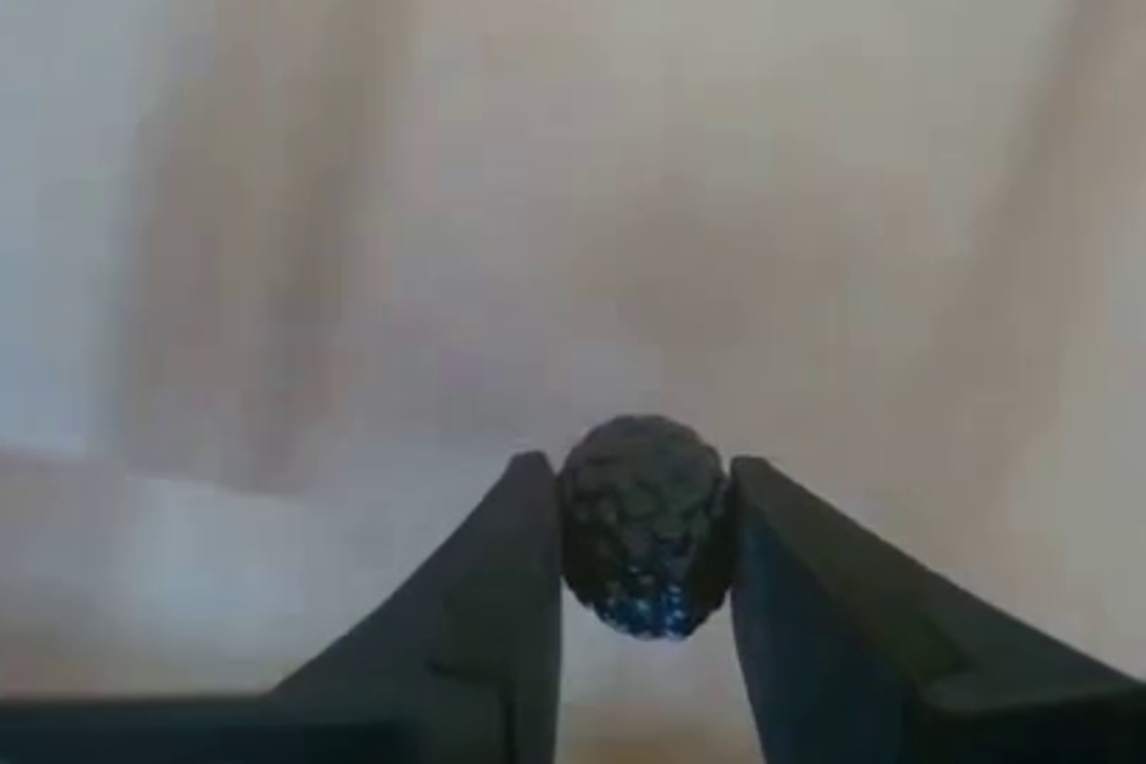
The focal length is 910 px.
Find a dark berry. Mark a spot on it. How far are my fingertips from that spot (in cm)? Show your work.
Where the fingertips would meet: at (657, 507), depth: about 10.9 cm
Dark berry: at (645, 528), depth: about 9.3 cm
Forward = object depth - fingertip depth = 9.3 - 10.9 = -1.6 cm
Right of the fingertips: about -0.3 cm
Down from the fingertips: about -0.1 cm
Total distance = sqrt(forward^2 + right^2 + down^2) = sqrt((-1.6)^2 + (-0.3)^2 + (-0.1)^2) = 1.6 cm
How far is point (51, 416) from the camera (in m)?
0.110
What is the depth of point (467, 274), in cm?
11.0
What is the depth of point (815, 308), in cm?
11.6
